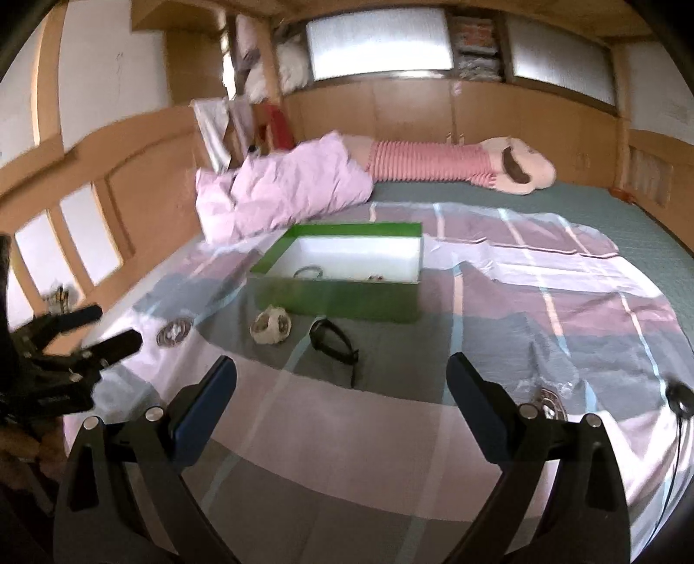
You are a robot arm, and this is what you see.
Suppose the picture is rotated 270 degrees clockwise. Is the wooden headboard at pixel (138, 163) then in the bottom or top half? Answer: Bottom.
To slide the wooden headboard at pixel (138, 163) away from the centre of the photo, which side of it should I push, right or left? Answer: Right.
